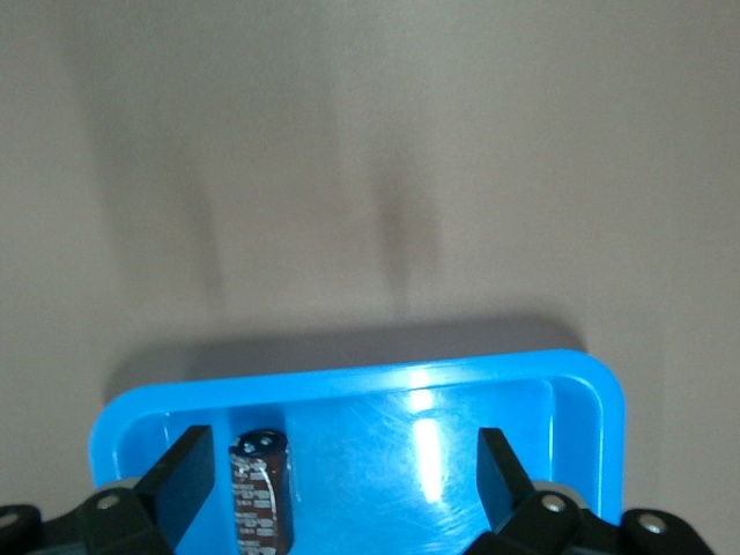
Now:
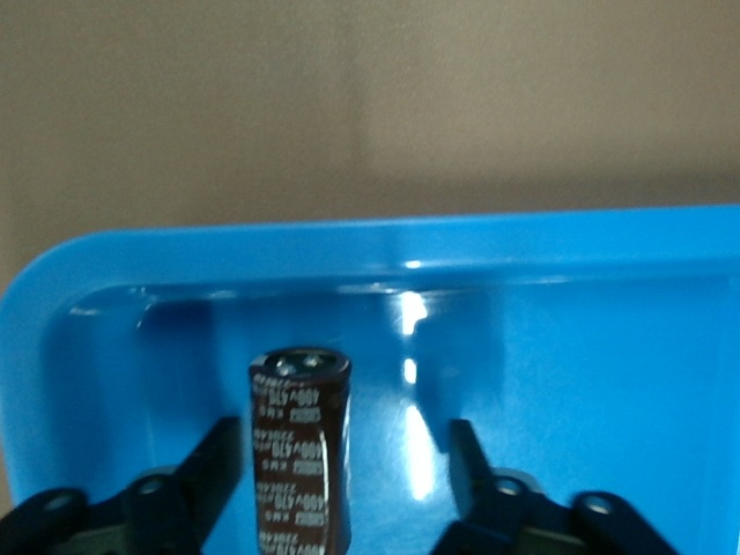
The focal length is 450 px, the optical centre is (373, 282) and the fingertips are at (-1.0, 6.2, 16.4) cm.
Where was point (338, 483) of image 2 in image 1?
[283, 511]
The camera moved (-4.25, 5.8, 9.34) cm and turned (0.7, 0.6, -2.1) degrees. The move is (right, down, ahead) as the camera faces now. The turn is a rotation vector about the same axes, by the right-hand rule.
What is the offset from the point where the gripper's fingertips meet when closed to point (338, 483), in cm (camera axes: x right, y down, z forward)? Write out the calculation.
Match in image 1: (283, 511)
Lens distortion: small
With the camera's turn undone = (283, 511) rotated by (-0.7, -0.6, 2.1) degrees = (269, 515)
Disparity in x = 269 − 338 = -69 px
Pixels from centre = 269 − 373 = -104 px
Depth = (focal length × move right − pixels from centre × move ahead) / disparity = (450 × (-4.25) − (-104) × 9.34) / (-69) = (-1912.5 − (-971.36)) / (-69) = -941.14 / (-69) = 13.6 cm
Right of the camera = (x − centre x) × depth / focal length = (338 − 373) × 13.6 / 450 = -1.1 cm
Down from the camera = (y − centre y) × depth / focal length = (483 − 282) × 13.6 / 450 = 6.1 cm
Offset = (right, down, depth) − fingertips = (-1.1, 6.1, 13.6) − (-1.0, 6.2, 16.4) = (-0.1, -0.1, -2.8) cm
If I closed now, would that point be between the fingertips? maybe
